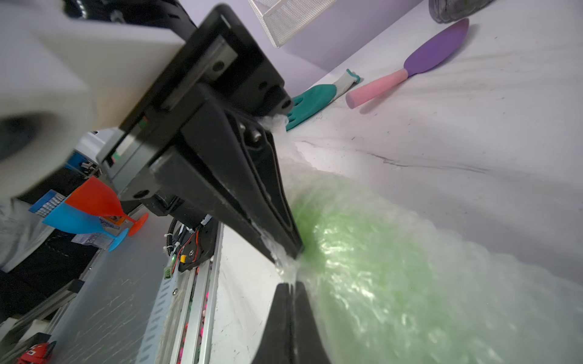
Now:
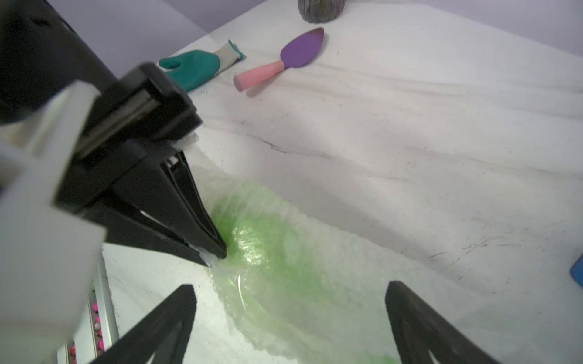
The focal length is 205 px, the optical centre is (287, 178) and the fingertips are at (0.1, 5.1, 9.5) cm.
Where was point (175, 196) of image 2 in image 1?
[237, 150]
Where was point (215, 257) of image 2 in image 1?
[284, 252]
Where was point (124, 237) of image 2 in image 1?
[189, 190]
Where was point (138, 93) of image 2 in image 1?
[215, 40]
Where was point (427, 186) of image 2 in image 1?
out of view
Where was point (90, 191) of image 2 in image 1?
[163, 133]
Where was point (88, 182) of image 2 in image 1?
[162, 124]
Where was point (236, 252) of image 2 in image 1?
[316, 256]
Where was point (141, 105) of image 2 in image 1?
[216, 52]
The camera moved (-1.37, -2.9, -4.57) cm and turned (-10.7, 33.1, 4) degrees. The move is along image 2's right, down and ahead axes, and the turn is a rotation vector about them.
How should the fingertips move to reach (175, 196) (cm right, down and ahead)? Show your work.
Same point in image 1: (237, 150)
Lens distortion: small
With the camera's turn undone = (237, 150) rotated by (10.7, -33.1, -4) degrees = (54, 97)
Disparity in x = 54 - 175 = -121 px
Pixels from centre = 54 - 287 = -233 px
Depth = (focal length × move right - pixels from centre × move ahead) / disparity = (205 × (-1.37) - (-233) × (-4.57)) / (-121) = (-280.85 - 1064.81) / (-121) = -1345.66 / (-121) = 11.1 cm
Right of the camera = (x - centre x) × depth / focal length = (175 - 287) × 11.1 / 205 = -6.1 cm
Down from the camera = (y - centre y) × depth / focal length = (196 - 178) × 11.1 / 205 = 1.0 cm
From the fingertips = (right, down, depth) - fingertips = (-6.1, 1.0, 11.1) - (0.1, 5.1, 9.5) = (-6.2, -4.1, 1.6) cm
Is that point where the fingertips would close? no
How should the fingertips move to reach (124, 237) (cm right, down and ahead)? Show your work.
Same point in image 1: (189, 190)
Lens distortion: small
With the camera's turn undone = (189, 190) rotated by (10.7, -33.1, -4) degrees = (-50, 163)
Disparity in x = -50 - 124 = -174 px
Pixels from centre = -50 - 287 = -337 px
Depth = (focal length × move right - pixels from centre × move ahead) / disparity = (205 × (-1.37) - (-337) × (-4.57)) / (-174) = (-280.85 - 1540.09) / (-174) = -1820.94 / (-174) = 10.5 cm
Right of the camera ≈ -8.4 cm
Down from the camera ≈ 2.8 cm
From the fingertips = (right, down, depth) - fingertips = (-8.4, 2.8, 10.5) - (0.1, 5.1, 9.5) = (-8.5, -2.3, 1.0) cm
Is that point where the fingertips would close? no
